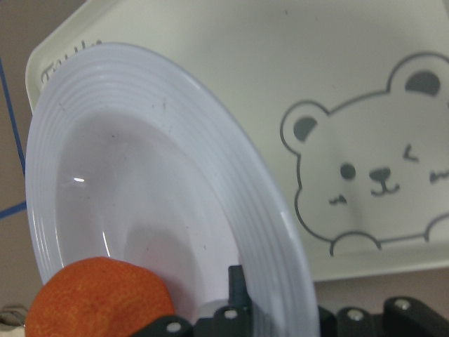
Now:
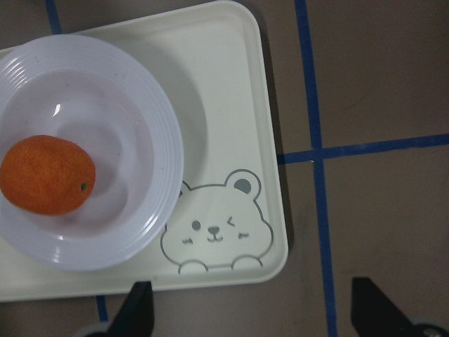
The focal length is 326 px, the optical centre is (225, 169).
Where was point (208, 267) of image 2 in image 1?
[381, 242]
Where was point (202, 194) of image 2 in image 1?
[349, 117]
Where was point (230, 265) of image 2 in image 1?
[422, 235]
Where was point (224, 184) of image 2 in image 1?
[387, 90]
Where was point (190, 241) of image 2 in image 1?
[342, 199]
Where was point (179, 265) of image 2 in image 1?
[331, 241]
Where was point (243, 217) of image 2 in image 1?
[434, 140]
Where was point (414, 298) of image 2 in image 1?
out of view
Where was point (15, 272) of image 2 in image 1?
hidden
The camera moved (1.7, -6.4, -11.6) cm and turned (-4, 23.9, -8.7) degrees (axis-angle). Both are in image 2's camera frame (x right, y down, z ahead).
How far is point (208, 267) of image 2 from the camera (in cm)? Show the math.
In image 1: (381, 242)
Lens distortion: small
Corrected for the turn = (381, 242) rotated by (4, -23.9, 8.7) degrees = (224, 223)
Parallax in y = 223 − 267 = -44 px
Pixels from centre = 223 − 169 = 54 px
Depth = (focal length × move down − pixels from centre × move ahead) / parallax = (326 × (-6.4) − 54 × (-11.6)) / (-44) = (-2086.4 − (-626.4)) / (-44) = -1460 / (-44) = 33.2 cm
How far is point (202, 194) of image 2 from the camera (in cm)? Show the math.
In image 1: (349, 117)
Lens distortion: small
Corrected for the turn = (349, 117) rotated by (4, -23.9, 8.7) degrees = (216, 106)
Parallax in y = 106 − 194 = -88 px
Pixels from centre = 106 − 169 = -63 px
Depth = (focal length × move down − pixels from centre × move ahead) / parallax = (326 × (-6.4) − (-63) × (-11.6)) / (-88) = (-2086.4 − 730.8) / (-88) = -2817.2 / (-88) = 32.0 cm
